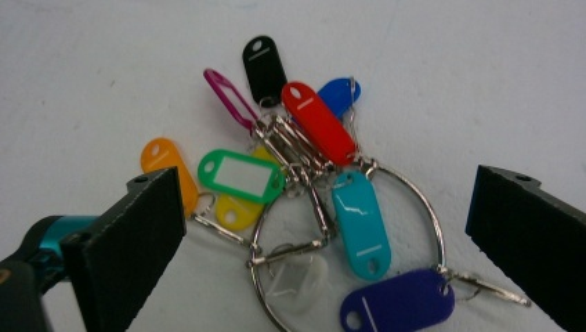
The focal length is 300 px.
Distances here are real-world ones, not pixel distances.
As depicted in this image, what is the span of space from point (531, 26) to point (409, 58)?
0.238 ft

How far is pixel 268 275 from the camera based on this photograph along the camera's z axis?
0.449 ft

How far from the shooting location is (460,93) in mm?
160

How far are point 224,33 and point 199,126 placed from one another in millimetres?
65

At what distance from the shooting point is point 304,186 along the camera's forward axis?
0.14 metres

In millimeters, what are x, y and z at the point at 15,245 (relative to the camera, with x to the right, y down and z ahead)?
(-143, 41, 154)

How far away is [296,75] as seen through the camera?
0.17 m

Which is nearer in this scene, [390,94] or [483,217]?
[483,217]

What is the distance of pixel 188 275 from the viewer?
141mm

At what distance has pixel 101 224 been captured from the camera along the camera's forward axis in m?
0.06

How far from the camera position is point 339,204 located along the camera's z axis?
130 millimetres

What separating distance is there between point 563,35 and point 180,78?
0.22 m

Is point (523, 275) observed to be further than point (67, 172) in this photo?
No

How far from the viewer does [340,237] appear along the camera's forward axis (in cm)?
14.1

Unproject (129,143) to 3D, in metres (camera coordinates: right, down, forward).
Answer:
(-0.092, -0.013, 0.168)

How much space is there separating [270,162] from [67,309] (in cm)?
11.9

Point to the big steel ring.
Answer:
[422, 201]

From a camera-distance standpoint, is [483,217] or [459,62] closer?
[483,217]
